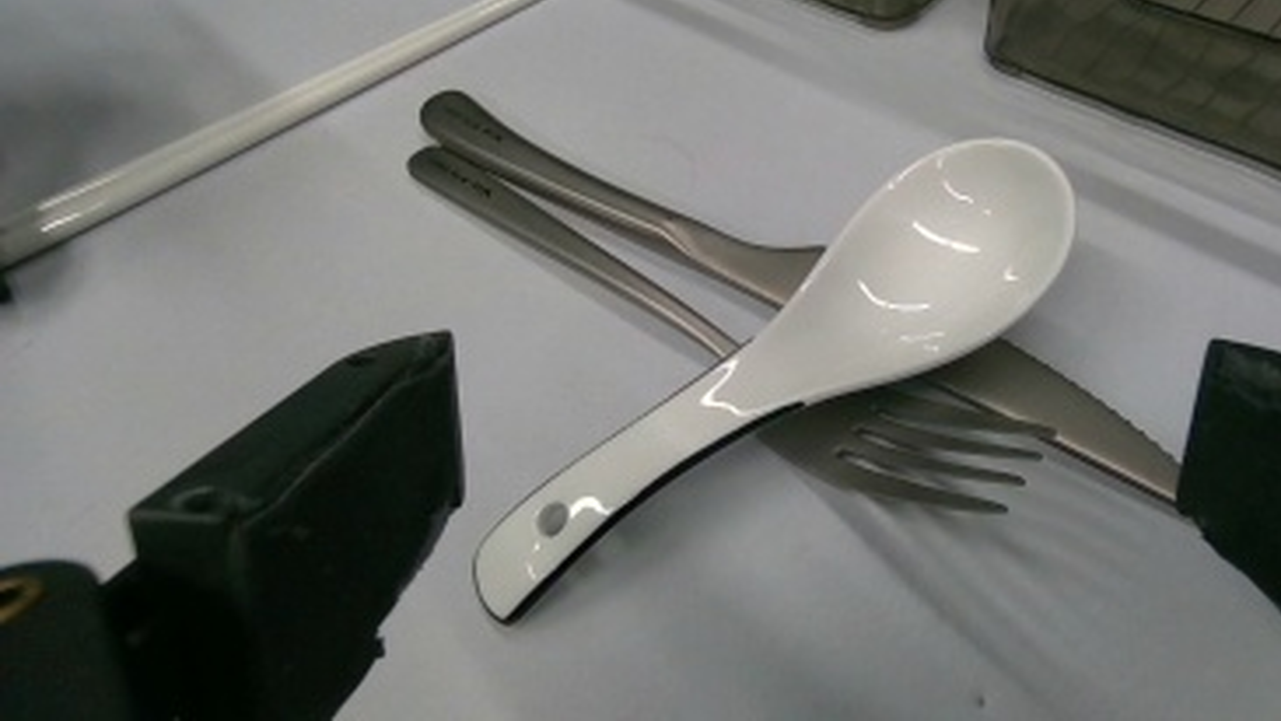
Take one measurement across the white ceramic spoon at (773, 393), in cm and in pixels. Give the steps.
Real size ≈ 13.3 cm
Endpoints: (498, 614), (1055, 168)
Size in pixels = sqrt((1055 - 498)^2 + (614 - 168)^2) = 714 px
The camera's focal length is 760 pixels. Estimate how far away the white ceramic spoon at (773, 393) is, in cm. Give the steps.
Distance from the camera = focal length * real size / size in pixels = 760 * 13.3 / 714 = 14.2 cm
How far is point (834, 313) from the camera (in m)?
0.150
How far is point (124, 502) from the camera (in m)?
0.165
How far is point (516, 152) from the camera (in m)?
0.214
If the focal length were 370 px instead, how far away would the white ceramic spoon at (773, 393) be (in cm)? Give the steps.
Distance from the camera = focal length * real size / size in pixels = 370 * 13.3 / 714 = 6.9 cm
